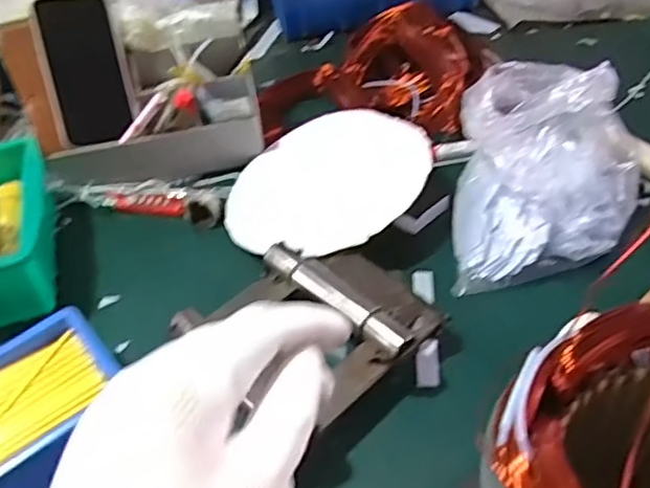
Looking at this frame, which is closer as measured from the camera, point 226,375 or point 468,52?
point 226,375

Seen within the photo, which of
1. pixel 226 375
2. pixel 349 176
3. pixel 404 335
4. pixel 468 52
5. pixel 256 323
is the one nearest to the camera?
pixel 226 375

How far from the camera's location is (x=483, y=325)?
48.1cm

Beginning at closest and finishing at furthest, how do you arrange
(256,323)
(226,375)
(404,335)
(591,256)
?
(226,375)
(256,323)
(404,335)
(591,256)

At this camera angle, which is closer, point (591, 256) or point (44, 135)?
point (591, 256)

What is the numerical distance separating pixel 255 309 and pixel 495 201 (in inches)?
13.08

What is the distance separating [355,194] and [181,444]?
1.229 ft

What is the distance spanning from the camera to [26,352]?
17.55 inches

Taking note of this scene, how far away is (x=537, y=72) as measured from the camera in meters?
0.60

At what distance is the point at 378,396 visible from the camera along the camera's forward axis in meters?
0.44

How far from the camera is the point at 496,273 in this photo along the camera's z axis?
49.5cm

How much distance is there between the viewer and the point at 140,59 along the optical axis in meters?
0.65

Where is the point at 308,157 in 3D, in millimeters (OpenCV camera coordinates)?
(-17, -86, 609)

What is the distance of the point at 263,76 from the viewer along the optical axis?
0.80m

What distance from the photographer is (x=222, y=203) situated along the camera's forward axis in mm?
600

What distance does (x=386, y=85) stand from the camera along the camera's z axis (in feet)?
2.28

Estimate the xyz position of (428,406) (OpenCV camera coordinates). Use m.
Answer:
(0.073, 0.114, 0.430)

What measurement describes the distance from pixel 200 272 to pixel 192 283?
0.01 m

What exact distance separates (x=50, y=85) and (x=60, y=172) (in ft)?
0.28

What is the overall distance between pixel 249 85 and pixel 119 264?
0.23 meters

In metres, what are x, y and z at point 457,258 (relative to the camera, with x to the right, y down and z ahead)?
(0.113, 0.012, 0.522)

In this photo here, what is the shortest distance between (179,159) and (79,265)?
15.6 cm

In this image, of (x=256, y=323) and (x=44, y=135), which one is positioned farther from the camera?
(x=44, y=135)
